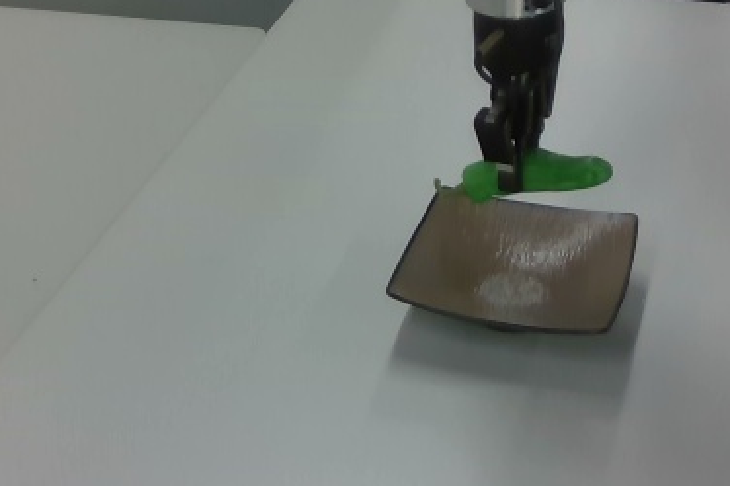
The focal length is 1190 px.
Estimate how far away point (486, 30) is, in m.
1.009
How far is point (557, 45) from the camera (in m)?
1.018
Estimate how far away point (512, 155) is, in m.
1.058
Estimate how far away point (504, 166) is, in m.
1.090
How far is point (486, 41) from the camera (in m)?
1.017
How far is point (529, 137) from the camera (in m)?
1.114
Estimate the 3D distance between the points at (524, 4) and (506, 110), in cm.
10.8
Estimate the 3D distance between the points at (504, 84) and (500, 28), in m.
0.050
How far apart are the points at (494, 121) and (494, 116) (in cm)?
0.6
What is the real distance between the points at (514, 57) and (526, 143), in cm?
13.0
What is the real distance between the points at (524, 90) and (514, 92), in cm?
2.0
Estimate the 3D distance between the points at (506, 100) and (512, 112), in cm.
1.9
